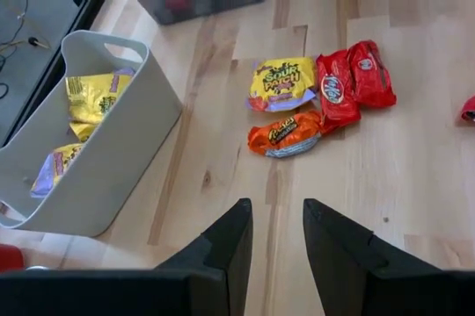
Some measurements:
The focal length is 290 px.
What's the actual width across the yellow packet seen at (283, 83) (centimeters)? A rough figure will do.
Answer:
7 cm
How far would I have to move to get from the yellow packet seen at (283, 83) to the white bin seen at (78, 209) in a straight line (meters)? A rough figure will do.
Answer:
0.22 m
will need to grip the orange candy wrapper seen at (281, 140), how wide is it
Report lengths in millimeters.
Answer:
33 mm
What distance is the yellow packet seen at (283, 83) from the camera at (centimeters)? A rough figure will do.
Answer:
29 cm
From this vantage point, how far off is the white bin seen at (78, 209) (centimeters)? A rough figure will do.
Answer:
24 cm
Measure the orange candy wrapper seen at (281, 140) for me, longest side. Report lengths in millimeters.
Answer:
67 mm
